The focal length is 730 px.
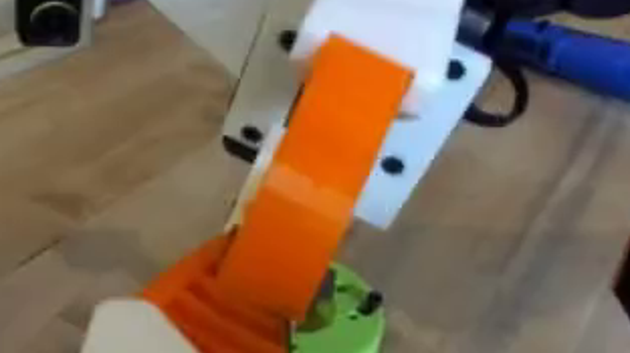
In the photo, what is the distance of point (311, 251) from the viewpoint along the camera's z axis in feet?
0.42

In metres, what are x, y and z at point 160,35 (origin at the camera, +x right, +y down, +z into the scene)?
(-0.141, -0.128, 0.672)

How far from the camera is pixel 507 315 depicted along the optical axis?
1.373ft

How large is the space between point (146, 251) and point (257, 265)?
0.31m

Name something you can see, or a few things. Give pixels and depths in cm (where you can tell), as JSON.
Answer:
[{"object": "lime-green ring disc", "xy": [332, 333]}, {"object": "blue screwdriver", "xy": [592, 55], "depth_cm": 65.8}]

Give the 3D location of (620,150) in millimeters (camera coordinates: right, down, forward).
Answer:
(240, -20, 591)

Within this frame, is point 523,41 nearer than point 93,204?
No

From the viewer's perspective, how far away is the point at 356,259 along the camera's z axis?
44.4 centimetres

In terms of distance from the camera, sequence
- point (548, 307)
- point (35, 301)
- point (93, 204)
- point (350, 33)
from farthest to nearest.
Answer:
point (93, 204) → point (548, 307) → point (35, 301) → point (350, 33)

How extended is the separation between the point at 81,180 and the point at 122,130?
69mm

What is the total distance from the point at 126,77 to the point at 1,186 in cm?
16.9

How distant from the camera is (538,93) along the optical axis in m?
0.66

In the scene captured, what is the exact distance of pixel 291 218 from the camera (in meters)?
0.13

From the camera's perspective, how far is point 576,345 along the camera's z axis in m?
0.41

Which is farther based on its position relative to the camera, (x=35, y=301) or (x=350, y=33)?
(x=35, y=301)

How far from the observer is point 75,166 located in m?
0.49

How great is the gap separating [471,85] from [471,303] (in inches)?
9.12

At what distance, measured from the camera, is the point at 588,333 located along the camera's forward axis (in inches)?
16.30
